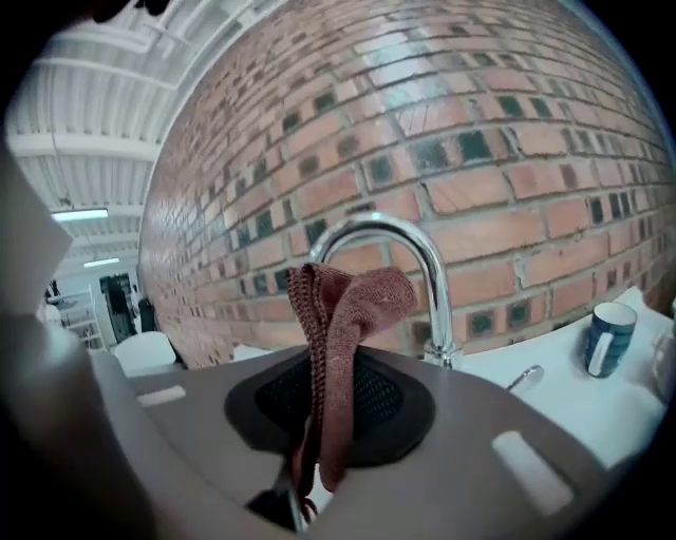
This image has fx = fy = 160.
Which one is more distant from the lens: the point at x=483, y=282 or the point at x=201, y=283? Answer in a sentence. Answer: For the point at x=483, y=282 versus the point at x=201, y=283, the deeper object is the point at x=201, y=283.
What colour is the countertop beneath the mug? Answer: The countertop is white.
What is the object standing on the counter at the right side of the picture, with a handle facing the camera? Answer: It is a mug with a blue patterned outside.
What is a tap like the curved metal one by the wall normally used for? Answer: It is used to supply running water, for example for washing things.
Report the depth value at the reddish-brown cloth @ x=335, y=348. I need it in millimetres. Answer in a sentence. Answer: Looking through the camera, the reddish-brown cloth @ x=335, y=348 is about 84 mm away.
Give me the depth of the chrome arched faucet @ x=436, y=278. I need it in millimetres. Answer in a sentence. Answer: Seen from the camera, the chrome arched faucet @ x=436, y=278 lies at a depth of 138 mm.
